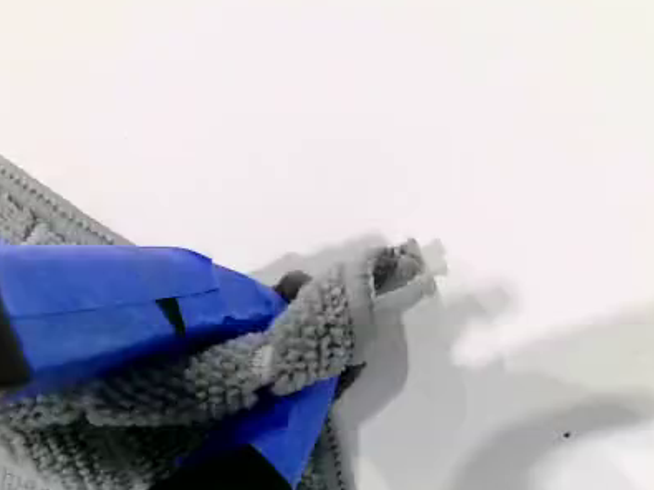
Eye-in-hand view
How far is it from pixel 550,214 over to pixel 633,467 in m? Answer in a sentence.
The distance from pixel 550,214 to pixel 633,467 is 0.050 meters.
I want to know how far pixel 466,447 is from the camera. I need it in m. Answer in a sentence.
The distance from the camera to pixel 466,447 is 0.146 meters.
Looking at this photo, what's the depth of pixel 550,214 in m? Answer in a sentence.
Relative to the camera, pixel 550,214 sits at a depth of 0.127 meters.
